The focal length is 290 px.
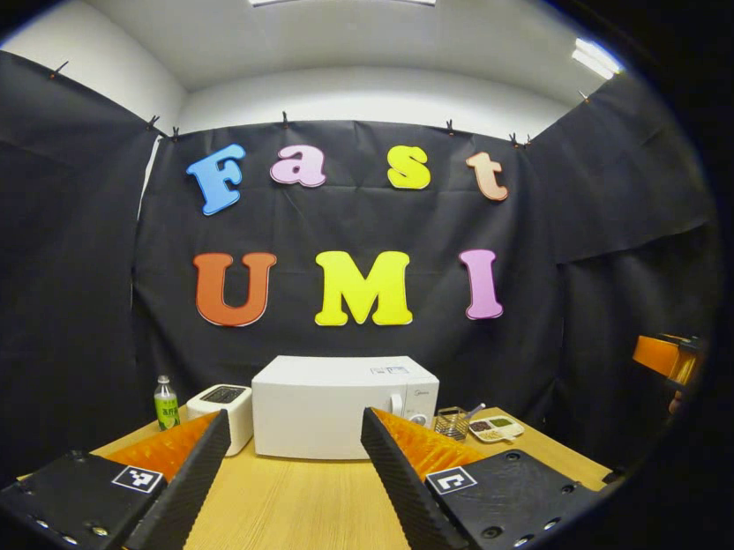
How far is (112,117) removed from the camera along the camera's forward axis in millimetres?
589

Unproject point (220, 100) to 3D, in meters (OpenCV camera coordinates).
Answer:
(-0.898, -1.399, 1.381)

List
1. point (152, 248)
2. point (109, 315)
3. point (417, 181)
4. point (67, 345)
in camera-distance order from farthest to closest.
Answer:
1. point (417, 181)
2. point (152, 248)
3. point (109, 315)
4. point (67, 345)

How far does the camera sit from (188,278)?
85.2cm

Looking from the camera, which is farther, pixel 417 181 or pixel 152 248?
pixel 417 181

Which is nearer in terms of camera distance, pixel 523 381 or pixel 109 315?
pixel 109 315

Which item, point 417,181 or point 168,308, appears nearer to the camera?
point 168,308

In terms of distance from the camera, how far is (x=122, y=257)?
28.16 inches

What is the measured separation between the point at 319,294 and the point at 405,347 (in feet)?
1.164

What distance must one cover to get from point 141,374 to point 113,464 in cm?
103.9

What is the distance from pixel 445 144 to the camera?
3.690 ft

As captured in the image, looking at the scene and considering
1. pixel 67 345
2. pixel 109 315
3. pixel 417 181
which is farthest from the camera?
pixel 417 181

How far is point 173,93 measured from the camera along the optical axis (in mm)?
1290

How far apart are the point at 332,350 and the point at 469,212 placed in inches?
31.07

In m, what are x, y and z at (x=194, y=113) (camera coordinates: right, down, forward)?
(-1.057, -1.278, 1.330)

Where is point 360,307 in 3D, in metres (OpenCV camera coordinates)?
(-0.020, 0.122, 0.943)

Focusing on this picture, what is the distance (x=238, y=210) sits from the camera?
37.16 inches

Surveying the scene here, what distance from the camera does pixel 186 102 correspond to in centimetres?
137.1

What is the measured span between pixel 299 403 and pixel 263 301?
0.495 metres

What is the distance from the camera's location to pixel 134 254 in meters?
0.790

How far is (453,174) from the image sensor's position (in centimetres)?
110.5

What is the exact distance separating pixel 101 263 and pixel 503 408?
5.174 ft

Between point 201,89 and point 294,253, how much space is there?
1858 millimetres
